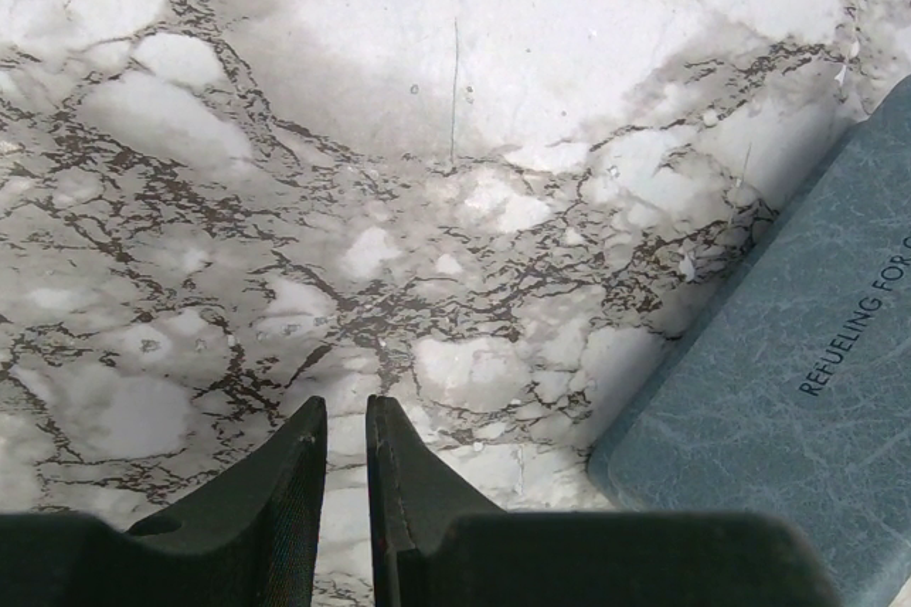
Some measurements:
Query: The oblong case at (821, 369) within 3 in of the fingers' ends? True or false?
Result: false
